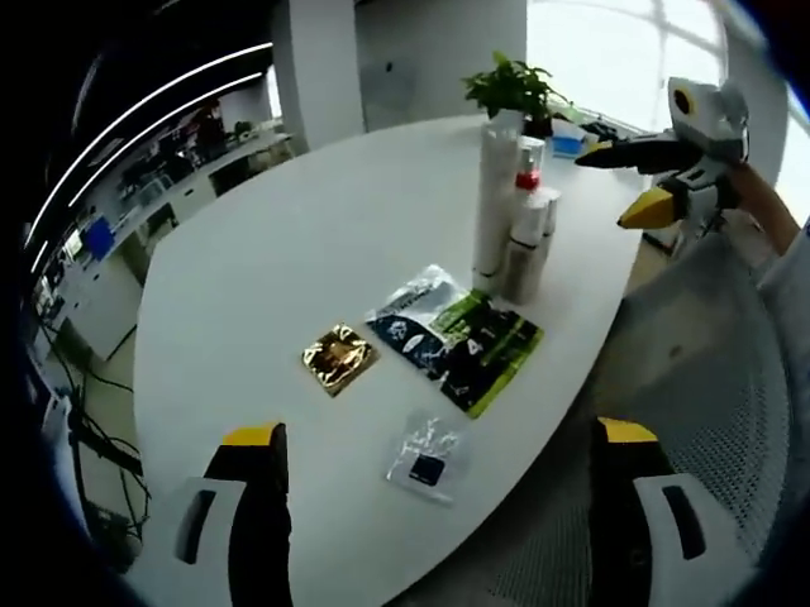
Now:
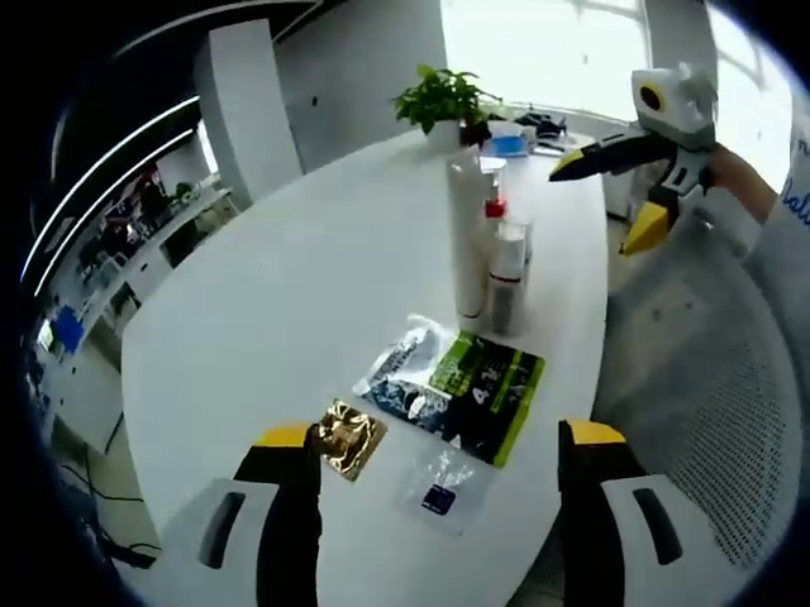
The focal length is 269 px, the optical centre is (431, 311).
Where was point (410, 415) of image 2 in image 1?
[405, 349]
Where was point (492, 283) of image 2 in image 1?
[510, 247]
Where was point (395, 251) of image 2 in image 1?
[433, 211]
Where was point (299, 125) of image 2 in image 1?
[368, 88]
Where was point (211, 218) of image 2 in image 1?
[266, 159]
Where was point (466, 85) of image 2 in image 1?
[537, 80]
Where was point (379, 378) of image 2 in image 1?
[386, 312]
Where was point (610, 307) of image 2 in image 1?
[623, 307]
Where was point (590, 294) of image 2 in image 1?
[606, 290]
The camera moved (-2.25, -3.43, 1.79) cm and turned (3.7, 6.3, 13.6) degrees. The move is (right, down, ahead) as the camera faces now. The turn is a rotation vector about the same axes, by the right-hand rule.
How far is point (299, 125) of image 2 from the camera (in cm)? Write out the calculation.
Match in image 1: (368, 88)
Lens distortion: too large to triangulate
Estimated depth ≈ 231.3 cm
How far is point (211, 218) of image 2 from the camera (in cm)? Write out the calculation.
Match in image 1: (266, 159)
Lens distortion: too large to triangulate
Estimated depth ≈ 201.3 cm
